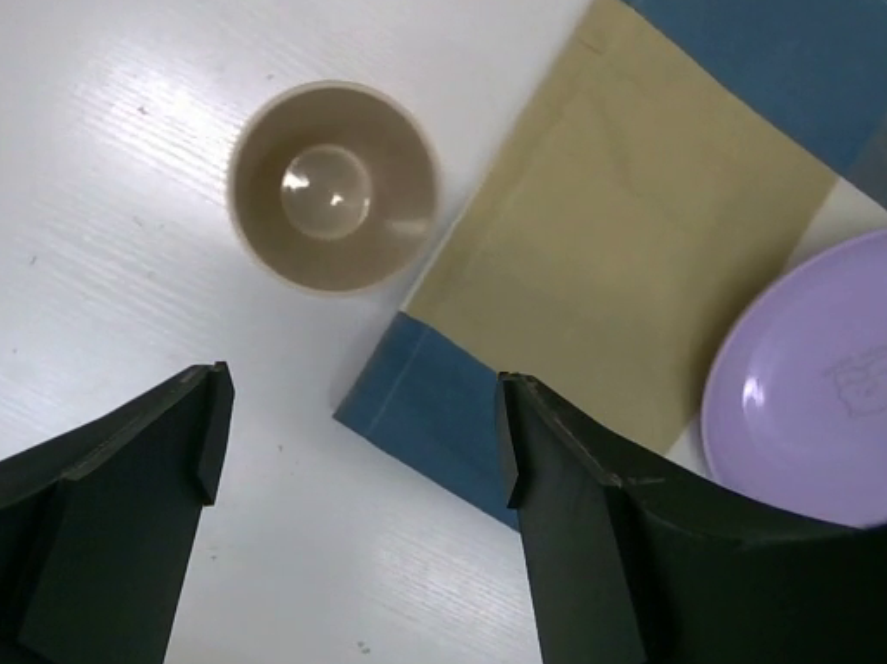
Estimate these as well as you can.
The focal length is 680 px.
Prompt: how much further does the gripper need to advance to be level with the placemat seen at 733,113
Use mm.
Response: 232

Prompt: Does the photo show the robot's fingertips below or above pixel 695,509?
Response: above

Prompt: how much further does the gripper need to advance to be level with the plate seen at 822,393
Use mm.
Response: 133

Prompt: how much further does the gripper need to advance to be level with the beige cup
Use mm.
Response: 184

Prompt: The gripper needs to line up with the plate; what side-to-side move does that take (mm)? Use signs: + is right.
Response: 261

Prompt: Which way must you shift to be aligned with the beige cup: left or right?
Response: left

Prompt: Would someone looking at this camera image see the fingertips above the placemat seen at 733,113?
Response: no

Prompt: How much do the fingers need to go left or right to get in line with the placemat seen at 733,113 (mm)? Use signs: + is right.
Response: 192

